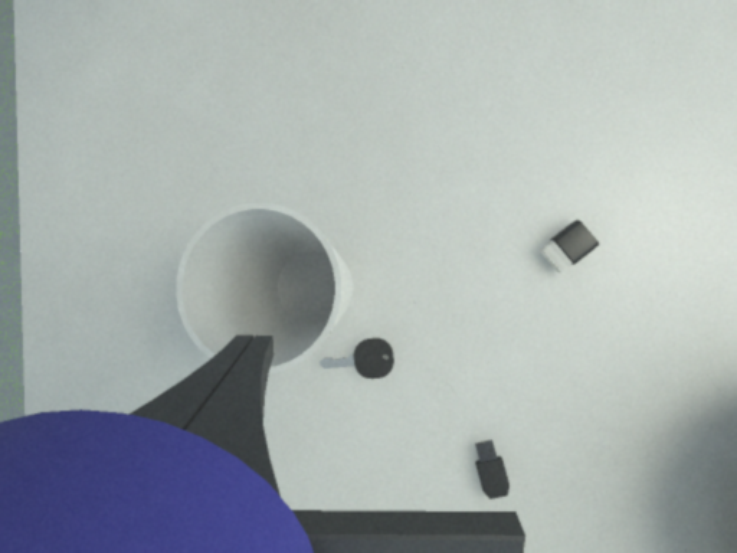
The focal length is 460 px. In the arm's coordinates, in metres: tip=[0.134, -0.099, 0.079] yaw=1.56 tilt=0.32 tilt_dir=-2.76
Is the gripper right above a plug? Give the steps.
Plug: at (491, 471)
Going straight down, the gripper lands at: (334, 316)
Offset right in the image ≈ 0.105 m
Offset up in the image ≈ -0.102 m
Image right, in the arm's axes = (cos(yaw), sin(yaw)) = (cos(1.56), sin(1.56)) = (0.011, 1.000)
Image up, in the arm's axes = (-sin(yaw), cos(yaw)) = (-1.000, 0.011)
Move = offset right · image right + offset up · image up = 0.105 · (0.011, 1.000) + (-0.102) · (-1.000, 0.011) = (0.103, 0.104) m
Goal = tip + move = (0.134, -0.099) + (0.103, 0.104) = (0.237, 0.005) m
Length of the move = √(0.103² + 0.104²) = 0.146 m
Lined up (within 0.02 m)? 0.146 ≥ 0.02, so no
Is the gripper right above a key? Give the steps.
Key: at (366, 359)
Going straight down, the gripper lands at: (334, 316)
Offset right in the image ≈ 0.020 m
Offset up in the image ≈ -0.031 m
Image right, in the arm's axes = (cos(yaw), sin(yaw)) = (cos(1.56), sin(1.56)) = (0.011, 1.000)
Image up, in the arm's axes = (-sin(yaw), cos(yaw)) = (-1.000, 0.011)
Move = offset right · image right + offset up · image up = 0.020 · (0.011, 1.000) + (-0.031) · (-1.000, 0.011) = (0.031, 0.020) m
Goal = tip + move = (0.134, -0.099) + (0.031, 0.020) = (0.165, -0.079) m
Length of the move = √(0.031² + 0.020²) = 0.037 m
Lined up (within 0.02 m)? 0.037 ≥ 0.02, so no
